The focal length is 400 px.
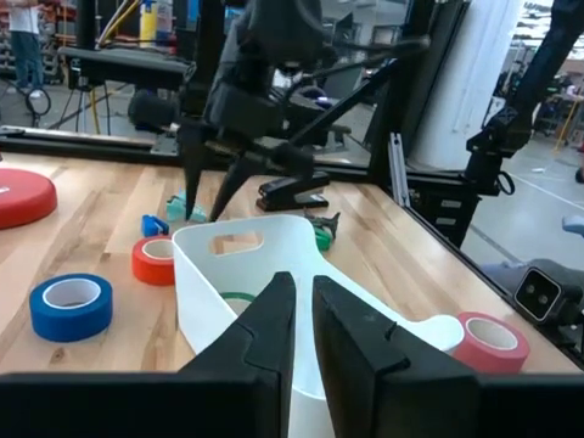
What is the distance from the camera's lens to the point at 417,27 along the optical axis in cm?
68.7

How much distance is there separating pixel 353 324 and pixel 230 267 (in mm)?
275

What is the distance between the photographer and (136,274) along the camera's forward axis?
39.5cm

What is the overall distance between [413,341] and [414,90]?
749mm

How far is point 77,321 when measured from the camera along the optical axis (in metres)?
0.300

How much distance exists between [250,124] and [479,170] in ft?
2.197

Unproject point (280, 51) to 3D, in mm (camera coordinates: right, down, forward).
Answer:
(-10, -134, 317)

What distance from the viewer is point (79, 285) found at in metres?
0.334

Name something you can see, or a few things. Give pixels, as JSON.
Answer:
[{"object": "white bin", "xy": [239, 263]}]

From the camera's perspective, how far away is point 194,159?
381mm

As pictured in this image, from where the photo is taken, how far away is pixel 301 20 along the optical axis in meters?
0.308

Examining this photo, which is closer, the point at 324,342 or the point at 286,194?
the point at 324,342

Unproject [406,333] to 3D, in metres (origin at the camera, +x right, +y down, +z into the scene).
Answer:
(0.021, 0.021, 0.072)

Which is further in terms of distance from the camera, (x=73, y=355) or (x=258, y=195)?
(x=258, y=195)

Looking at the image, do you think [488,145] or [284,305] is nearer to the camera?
[284,305]

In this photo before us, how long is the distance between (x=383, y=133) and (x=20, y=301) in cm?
65.9

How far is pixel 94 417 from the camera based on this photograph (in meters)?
0.035

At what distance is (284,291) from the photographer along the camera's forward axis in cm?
9.3
